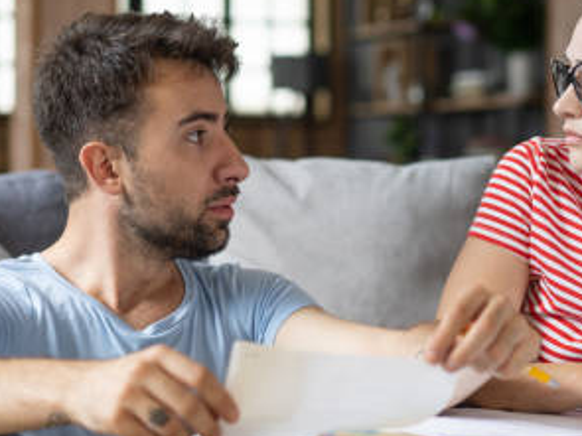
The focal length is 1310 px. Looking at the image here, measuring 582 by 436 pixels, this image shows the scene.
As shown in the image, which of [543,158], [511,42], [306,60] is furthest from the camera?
[306,60]

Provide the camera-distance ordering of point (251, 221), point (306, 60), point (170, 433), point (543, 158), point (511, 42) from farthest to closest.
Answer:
point (306, 60), point (511, 42), point (251, 221), point (543, 158), point (170, 433)

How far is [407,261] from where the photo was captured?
2.30 metres

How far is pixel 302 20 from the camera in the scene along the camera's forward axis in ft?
32.4

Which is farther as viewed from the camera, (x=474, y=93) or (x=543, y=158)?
(x=474, y=93)

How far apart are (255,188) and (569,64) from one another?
87 centimetres

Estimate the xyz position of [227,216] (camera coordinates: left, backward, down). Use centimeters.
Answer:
(7, -145, 0)

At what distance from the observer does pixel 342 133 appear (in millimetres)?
9751

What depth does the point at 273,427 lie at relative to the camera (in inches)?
40.0

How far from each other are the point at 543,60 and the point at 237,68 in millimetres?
6130

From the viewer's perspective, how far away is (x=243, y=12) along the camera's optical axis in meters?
9.72

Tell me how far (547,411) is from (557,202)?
0.41 m

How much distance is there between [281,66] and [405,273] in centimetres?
667

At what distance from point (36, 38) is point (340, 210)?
14.3 ft

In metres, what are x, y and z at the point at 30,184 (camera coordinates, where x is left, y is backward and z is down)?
(0.49, -2.50, -0.06)

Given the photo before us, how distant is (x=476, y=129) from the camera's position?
324 inches

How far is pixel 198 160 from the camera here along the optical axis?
146cm

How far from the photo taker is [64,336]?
1444mm

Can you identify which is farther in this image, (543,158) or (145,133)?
(543,158)

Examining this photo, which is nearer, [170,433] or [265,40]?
[170,433]

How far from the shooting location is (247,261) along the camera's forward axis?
228 centimetres

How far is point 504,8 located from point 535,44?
0.30 meters

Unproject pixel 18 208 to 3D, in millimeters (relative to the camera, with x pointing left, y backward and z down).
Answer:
(510, -2476, -18)
